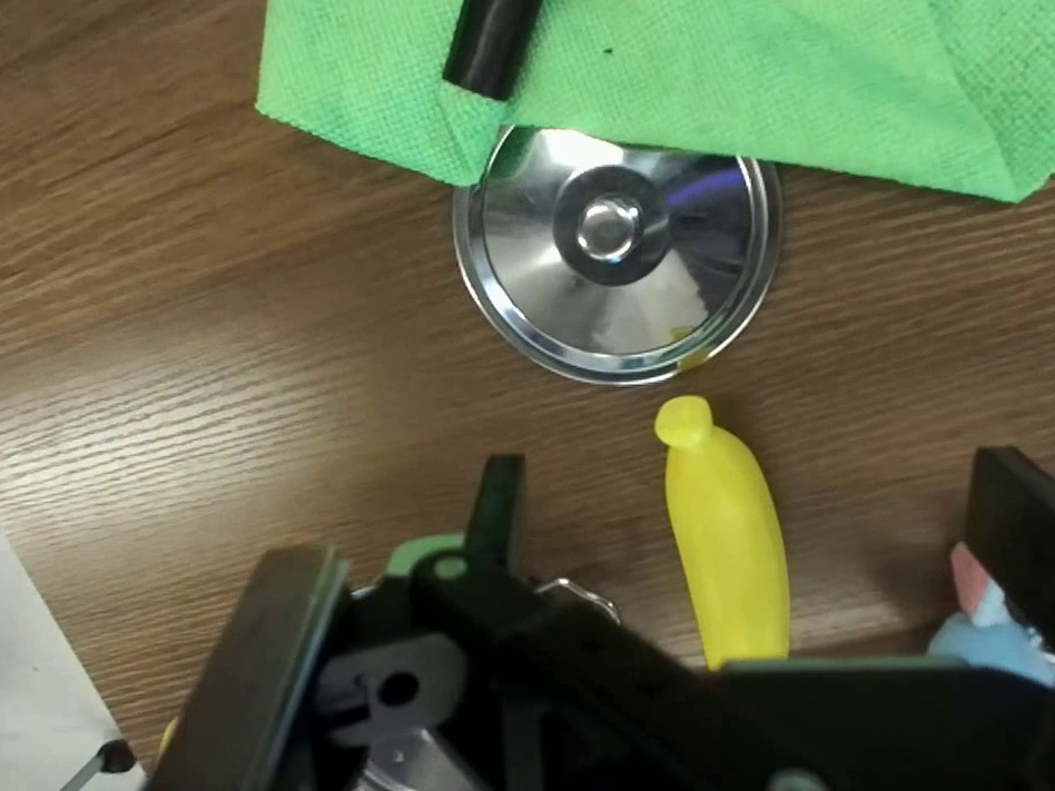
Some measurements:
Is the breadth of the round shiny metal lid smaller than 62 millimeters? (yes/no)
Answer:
No
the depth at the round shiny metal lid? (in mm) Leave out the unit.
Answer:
243
